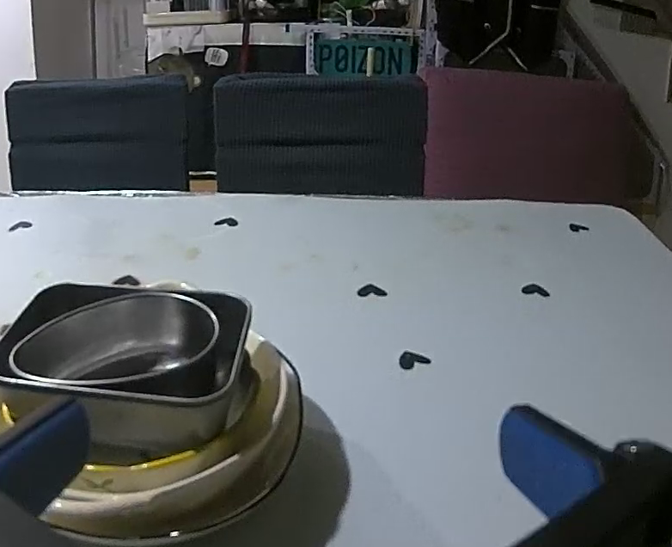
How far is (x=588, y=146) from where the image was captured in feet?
6.892

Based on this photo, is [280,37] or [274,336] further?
[280,37]

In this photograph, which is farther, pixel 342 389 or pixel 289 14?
pixel 289 14

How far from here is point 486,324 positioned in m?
0.556

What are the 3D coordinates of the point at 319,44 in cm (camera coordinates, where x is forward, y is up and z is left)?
(218.8, 82.2, 5.4)

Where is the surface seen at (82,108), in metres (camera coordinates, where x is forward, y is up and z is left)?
(1.146, 0.322, 0.494)

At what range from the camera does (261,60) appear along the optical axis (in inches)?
89.27

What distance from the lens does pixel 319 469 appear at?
1.289ft

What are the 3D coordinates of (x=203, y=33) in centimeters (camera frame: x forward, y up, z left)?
(224.5, 90.5, 49.3)

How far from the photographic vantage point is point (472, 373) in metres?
0.488

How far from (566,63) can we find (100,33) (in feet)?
6.475

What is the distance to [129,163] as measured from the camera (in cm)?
119.0

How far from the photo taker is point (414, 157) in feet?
3.860

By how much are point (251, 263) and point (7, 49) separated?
208.9 centimetres

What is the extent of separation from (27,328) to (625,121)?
2224 mm

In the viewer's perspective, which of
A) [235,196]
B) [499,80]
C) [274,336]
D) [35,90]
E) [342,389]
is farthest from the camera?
[499,80]

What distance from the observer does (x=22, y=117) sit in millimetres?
1155

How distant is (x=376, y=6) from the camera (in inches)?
87.51

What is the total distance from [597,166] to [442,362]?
1.902 m

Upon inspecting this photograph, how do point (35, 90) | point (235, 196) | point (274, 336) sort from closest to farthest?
point (274, 336) < point (235, 196) < point (35, 90)

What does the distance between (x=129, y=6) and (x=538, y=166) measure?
1849mm

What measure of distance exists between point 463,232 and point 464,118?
1370 millimetres

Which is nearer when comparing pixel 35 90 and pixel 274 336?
pixel 274 336
